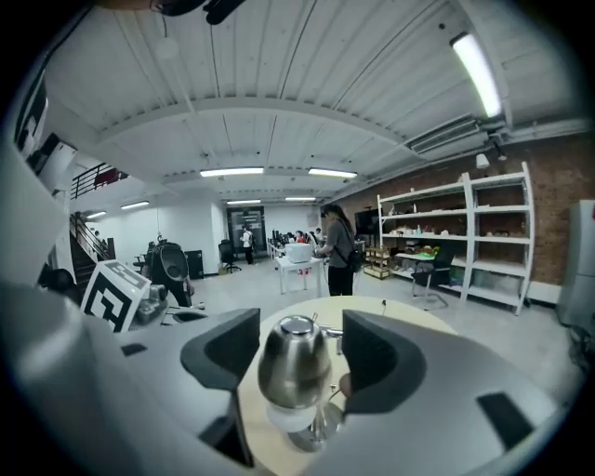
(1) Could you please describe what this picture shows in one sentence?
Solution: A gripper's two jaws are around a shiny metal vessel above a round, light-coloured table, in a large workshop-like room with shelves, desks and a few people in the background.
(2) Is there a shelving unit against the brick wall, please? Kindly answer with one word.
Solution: Yes
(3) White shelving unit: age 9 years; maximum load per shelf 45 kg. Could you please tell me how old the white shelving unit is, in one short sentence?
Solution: The white shelving unit is 9 years old.
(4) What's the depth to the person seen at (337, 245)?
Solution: approximately 1.58 metres
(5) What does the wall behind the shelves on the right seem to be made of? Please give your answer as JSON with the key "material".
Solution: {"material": "brick"}
